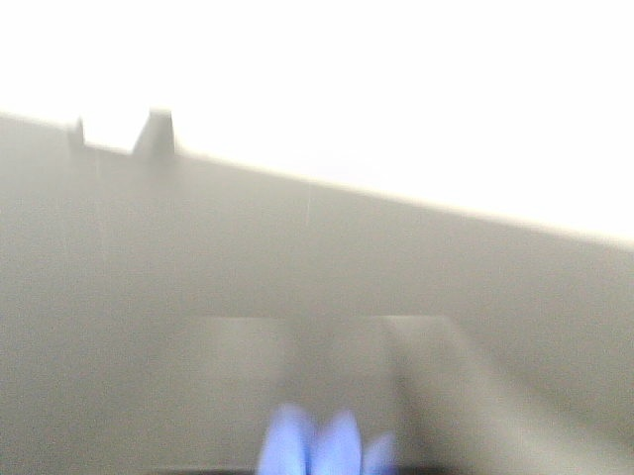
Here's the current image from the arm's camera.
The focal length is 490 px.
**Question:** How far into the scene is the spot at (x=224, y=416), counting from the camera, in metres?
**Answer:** 0.094 metres.

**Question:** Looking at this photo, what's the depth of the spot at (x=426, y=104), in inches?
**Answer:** 29.7 inches.

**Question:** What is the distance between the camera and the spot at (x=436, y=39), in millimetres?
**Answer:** 700 millimetres.

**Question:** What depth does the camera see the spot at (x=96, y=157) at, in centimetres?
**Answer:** 84.3 centimetres.

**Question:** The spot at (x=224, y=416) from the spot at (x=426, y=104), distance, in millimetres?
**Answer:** 718 millimetres.

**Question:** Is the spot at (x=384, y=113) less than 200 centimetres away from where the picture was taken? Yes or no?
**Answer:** Yes.

